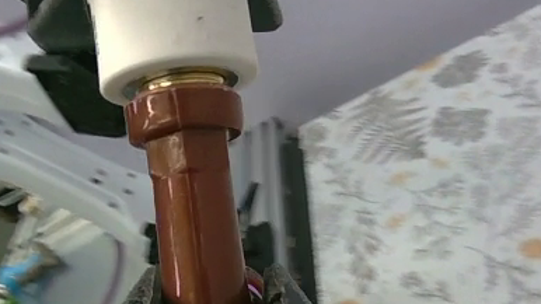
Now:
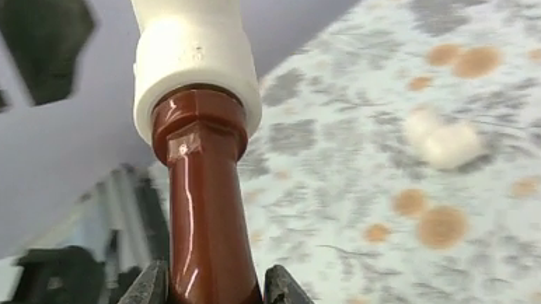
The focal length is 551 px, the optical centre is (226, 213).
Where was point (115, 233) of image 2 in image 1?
[254, 186]
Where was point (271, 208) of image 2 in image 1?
[420, 195]
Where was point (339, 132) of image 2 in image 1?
[516, 130]
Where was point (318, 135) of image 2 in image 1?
[491, 128]
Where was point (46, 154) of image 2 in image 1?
hidden
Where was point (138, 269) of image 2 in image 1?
[268, 226]
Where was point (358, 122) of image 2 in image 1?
out of view
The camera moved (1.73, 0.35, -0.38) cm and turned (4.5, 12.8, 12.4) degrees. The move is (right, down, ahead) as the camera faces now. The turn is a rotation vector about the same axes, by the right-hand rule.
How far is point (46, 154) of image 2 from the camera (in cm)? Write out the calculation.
In image 1: hidden, so can't triangulate
Estimated depth ≈ 75.8 cm
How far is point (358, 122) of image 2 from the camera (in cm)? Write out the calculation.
In image 1: out of view, so can't triangulate
Estimated depth ≈ 56.3 cm
